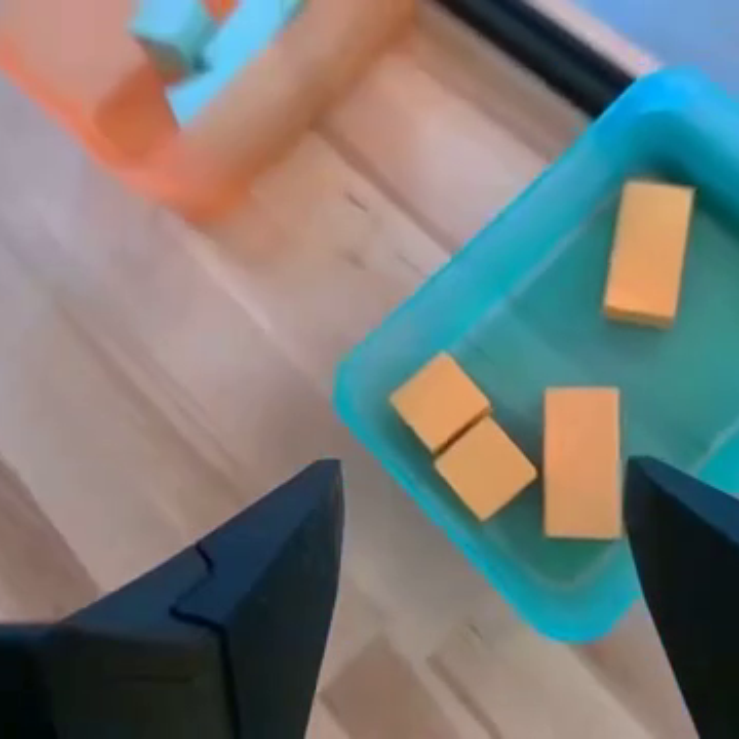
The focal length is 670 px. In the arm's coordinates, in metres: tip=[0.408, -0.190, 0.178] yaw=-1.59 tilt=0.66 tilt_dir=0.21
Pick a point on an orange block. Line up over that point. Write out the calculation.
Orange block: at (581, 409)
Where the gripper would land: (526, 534)
Error right in the picture ≈ 0.025 m
Error up in the picture ≈ 0.049 m
Picture right, in the arm's axes = (cos(yaw), sin(yaw)) = (cos(-1.59), sin(-1.59)) = (-0.019, -1.000)
Picture up, in the arm's axes = (-sin(yaw), cos(yaw)) = (1.000, -0.019)
Move = error right × picture right + error up × picture up = 0.025 × (-0.019, -1.000) + 0.049 × (1.000, -0.019) = (0.049, -0.026) m
New position = tip + move = (0.408, -0.190) + (0.049, -0.026) = (0.457, -0.216) m
Distance to move = √(0.049² + (-0.026)²) = 0.055 m
Lined up before the move (within 0.02 m)? 0.055 ≥ 0.02, so no
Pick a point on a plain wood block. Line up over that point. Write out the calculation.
Plain wood block: at (485, 469)
Where the gripper would land: (526, 534)
Error right in the picture ≈ -0.014 m
Error up in the picture ≈ 0.024 m
Picture right, in the arm's axes = (cos(yaw), sin(yaw)) = (cos(-1.59), sin(-1.59)) = (-0.019, -1.000)
Picture up, in the arm's axes = (-sin(yaw), cos(yaw)) = (1.000, -0.019)
Move = error right × picture right + error up × picture up = -0.014 × (-0.019, -1.000) + 0.024 × (1.000, -0.019) = (0.024, 0.014) m
New position = tip + move = (0.408, -0.190) + (0.024, 0.014) = (0.432, -0.176) m
Distance to move = √(0.024² + 0.014²) = 0.028 m
Lined up before the move (within 0.02 m)? 0.028 ≥ 0.02, so no
